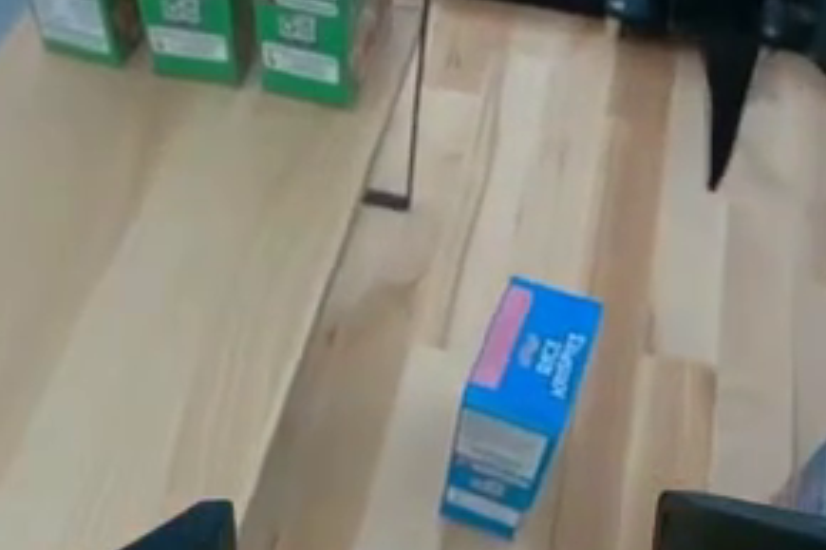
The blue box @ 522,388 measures 4.4 centimetres across.
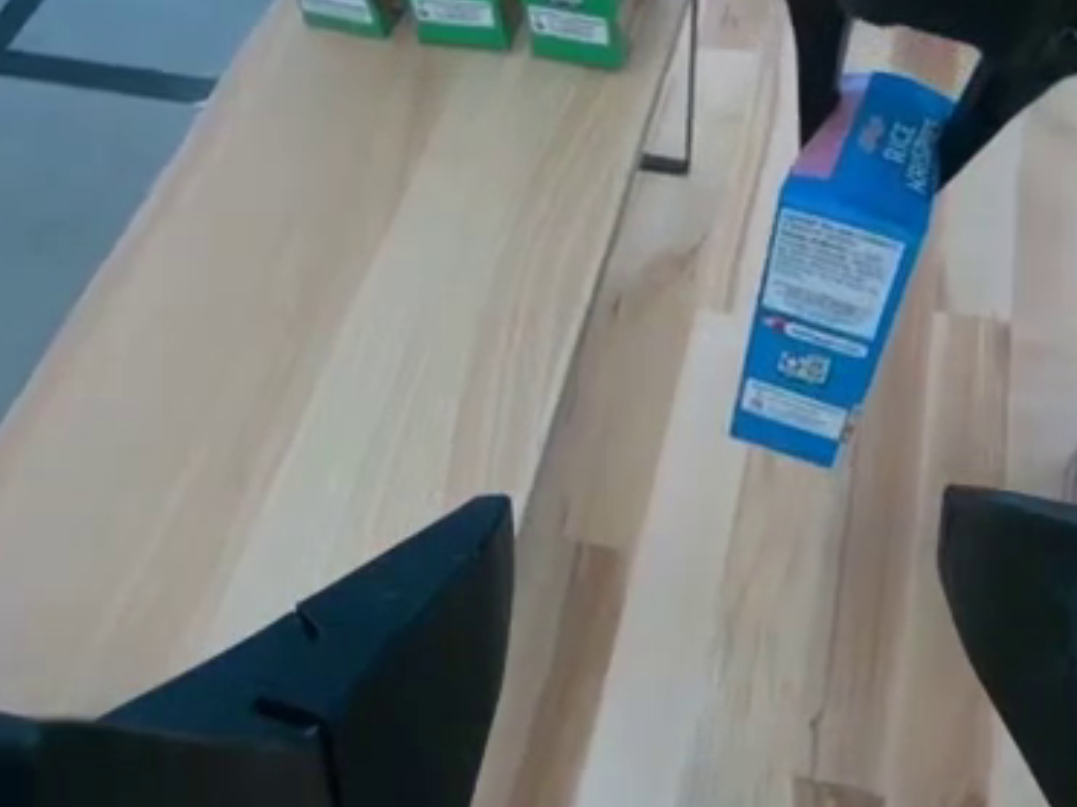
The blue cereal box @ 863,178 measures 4.1 centimetres across.
